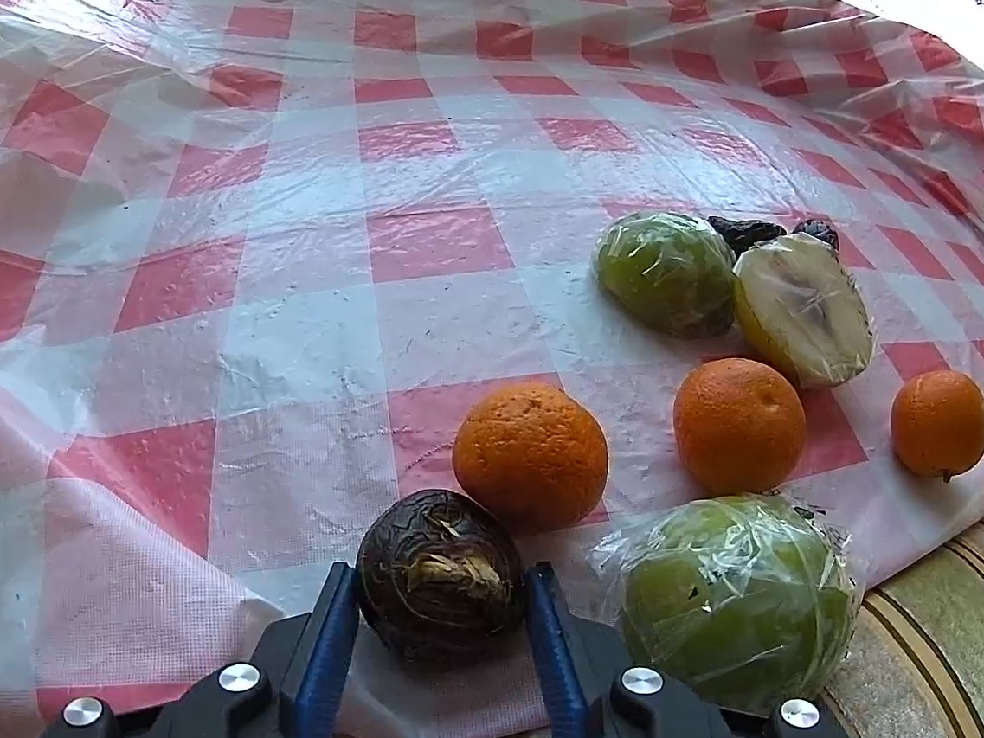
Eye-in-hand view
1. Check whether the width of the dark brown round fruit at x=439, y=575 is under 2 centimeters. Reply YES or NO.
NO.
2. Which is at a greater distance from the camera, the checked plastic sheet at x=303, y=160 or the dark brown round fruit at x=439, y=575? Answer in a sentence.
For the checked plastic sheet at x=303, y=160 versus the dark brown round fruit at x=439, y=575, the deeper object is the checked plastic sheet.
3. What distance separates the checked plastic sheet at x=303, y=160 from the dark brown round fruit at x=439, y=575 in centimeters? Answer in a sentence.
The checked plastic sheet at x=303, y=160 and the dark brown round fruit at x=439, y=575 sit about 26.1 centimeters from each other.
